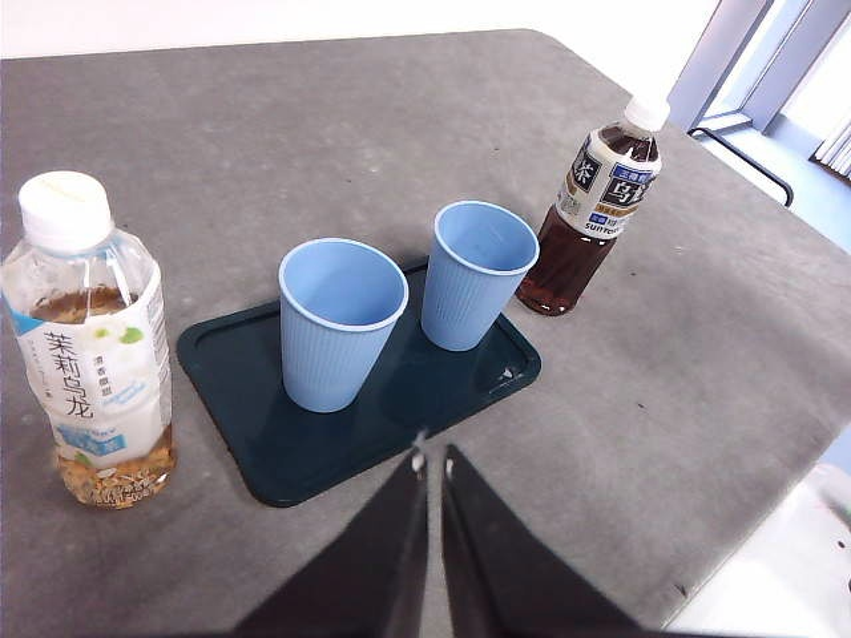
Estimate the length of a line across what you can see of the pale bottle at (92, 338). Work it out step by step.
Physical size ≈ 6.1 cm
Endpoints: (24, 358), (164, 317)
Size in the image = √((164 - 24)² + (358 - 317)²) = 146 px
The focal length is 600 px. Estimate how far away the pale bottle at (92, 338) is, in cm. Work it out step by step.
Depth = focal length × physical size / size in the image = 600 × 6.1 / 146 = 25.1 cm
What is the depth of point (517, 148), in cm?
79.5
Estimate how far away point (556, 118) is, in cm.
88.0
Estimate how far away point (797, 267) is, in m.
0.780
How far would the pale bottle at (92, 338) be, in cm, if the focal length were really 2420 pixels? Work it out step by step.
Depth = focal length × physical size / size in the image = 2420 × 6.1 / 146 = 101.1 cm
